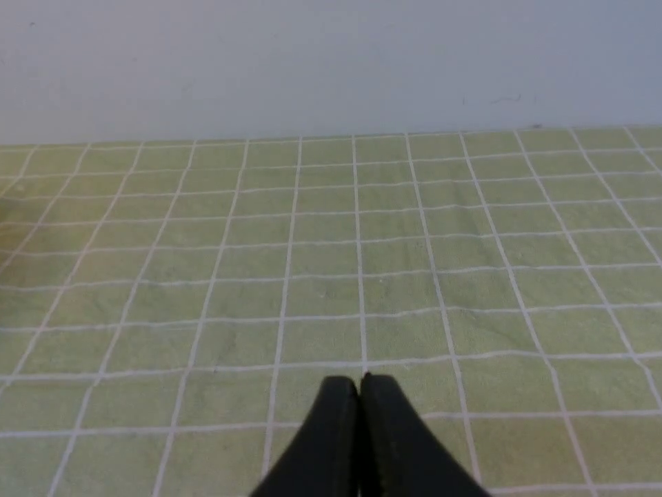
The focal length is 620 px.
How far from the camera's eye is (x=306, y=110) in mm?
601

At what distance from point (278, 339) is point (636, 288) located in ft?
0.779

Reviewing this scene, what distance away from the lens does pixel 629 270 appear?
1.402 ft

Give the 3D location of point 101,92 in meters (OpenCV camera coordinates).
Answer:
(-0.210, -0.143, 0.582)

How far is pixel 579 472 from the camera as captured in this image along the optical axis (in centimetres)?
29.8

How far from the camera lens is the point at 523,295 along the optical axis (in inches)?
16.20

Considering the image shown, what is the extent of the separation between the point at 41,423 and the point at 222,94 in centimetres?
34.9

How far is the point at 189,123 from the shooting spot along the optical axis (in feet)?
1.994

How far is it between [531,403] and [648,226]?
0.215m

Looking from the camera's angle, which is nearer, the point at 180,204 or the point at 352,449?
the point at 352,449

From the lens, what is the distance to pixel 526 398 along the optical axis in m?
0.336

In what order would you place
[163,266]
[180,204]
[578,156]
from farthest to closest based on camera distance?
[578,156] → [180,204] → [163,266]

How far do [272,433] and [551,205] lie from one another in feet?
0.993

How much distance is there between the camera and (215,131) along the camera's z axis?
2.012 ft

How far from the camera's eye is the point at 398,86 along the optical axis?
58.7cm

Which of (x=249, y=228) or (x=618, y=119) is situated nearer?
(x=249, y=228)

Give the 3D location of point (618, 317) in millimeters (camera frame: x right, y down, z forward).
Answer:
(179, 43, 388)

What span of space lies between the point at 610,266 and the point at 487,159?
6.81 inches

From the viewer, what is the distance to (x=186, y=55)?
0.562 metres

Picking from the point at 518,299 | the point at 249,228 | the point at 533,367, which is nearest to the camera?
the point at 533,367

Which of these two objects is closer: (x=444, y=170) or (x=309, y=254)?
(x=309, y=254)

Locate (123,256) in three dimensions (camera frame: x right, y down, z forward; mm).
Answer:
(-154, 6, 467)

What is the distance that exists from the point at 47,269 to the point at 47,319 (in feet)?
0.198
